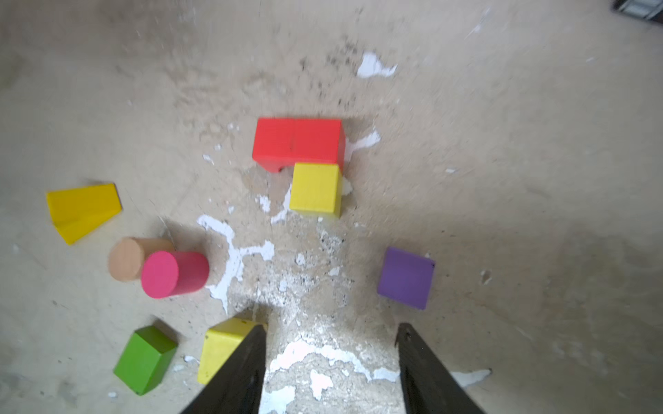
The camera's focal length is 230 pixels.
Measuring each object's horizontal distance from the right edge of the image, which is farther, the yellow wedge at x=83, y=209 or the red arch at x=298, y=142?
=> the yellow wedge
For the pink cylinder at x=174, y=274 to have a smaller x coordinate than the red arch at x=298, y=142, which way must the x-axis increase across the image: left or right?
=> right
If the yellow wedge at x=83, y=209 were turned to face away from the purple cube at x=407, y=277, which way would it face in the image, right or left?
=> left
